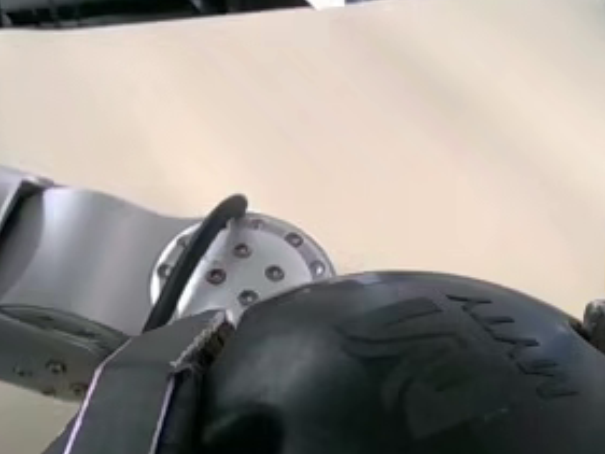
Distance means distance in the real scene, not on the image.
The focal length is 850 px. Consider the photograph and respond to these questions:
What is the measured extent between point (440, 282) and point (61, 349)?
7.03 inches

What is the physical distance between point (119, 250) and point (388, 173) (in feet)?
0.825

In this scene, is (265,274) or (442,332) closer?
(442,332)

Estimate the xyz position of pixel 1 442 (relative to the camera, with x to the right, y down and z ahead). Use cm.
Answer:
(-11.3, 8.1, 31.5)

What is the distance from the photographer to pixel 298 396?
0.073 m

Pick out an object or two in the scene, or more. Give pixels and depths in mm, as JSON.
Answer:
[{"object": "black T-handle", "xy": [418, 429], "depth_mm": 68}]

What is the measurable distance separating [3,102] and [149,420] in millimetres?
529

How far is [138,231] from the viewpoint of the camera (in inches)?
10.10

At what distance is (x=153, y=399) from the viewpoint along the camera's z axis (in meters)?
0.073

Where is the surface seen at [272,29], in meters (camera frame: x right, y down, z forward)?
(-0.023, -0.153, 0.671)

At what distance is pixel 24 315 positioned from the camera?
23.7 centimetres

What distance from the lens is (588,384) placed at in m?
0.073

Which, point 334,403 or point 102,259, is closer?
point 334,403

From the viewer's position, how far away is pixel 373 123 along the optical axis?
53.1 cm

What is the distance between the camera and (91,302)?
0.790 feet

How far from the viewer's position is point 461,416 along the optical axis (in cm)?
6.9

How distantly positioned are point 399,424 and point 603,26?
67.8 centimetres
